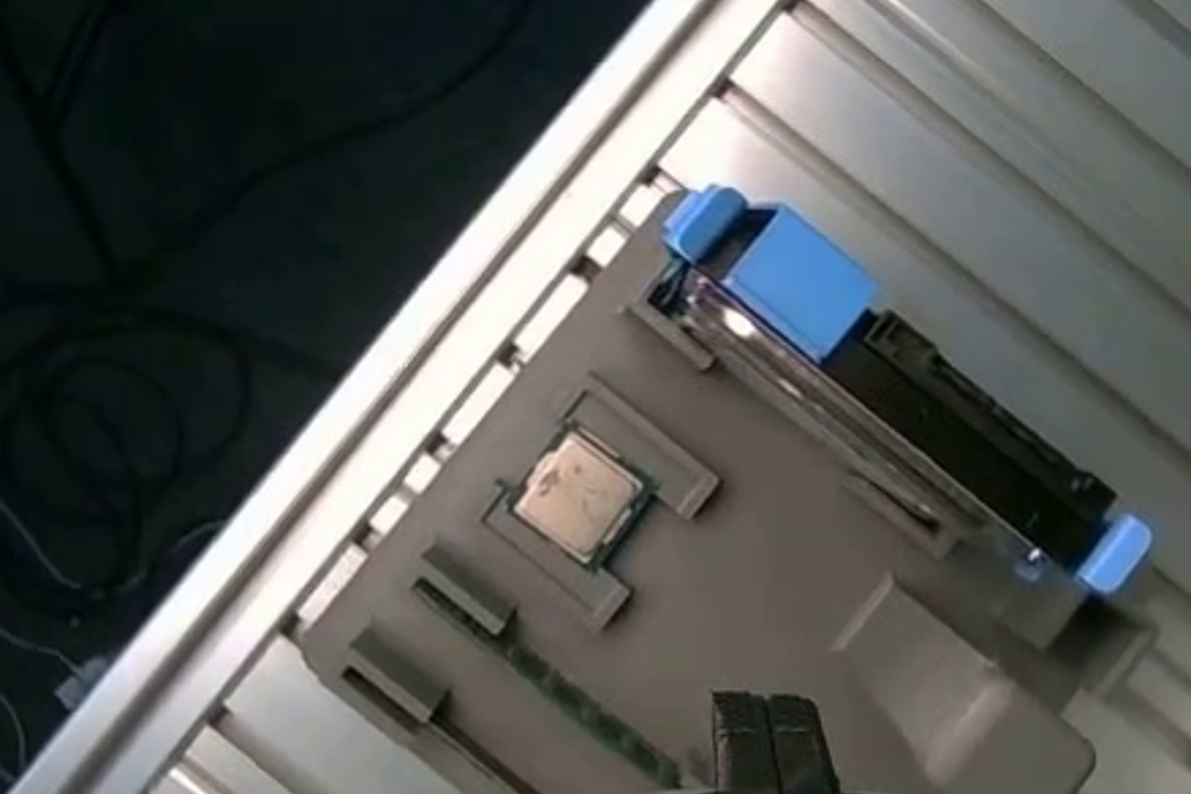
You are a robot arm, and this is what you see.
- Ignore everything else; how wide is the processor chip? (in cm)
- 3.6 centimetres
